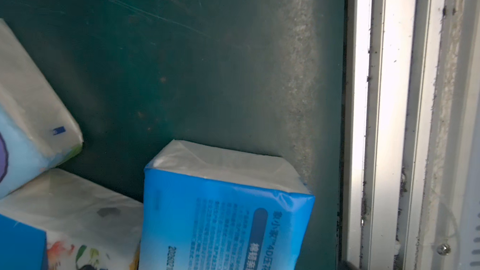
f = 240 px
Measured from the rail at (394, 87), is the floral pack at (56, 227) up or down in the camera frame?
A) up
B) down
B
With respect to the floral pack at (56, 227), is the rail at (394, 87) on the right or the left as seen in the photo?
A) right
B) left
A
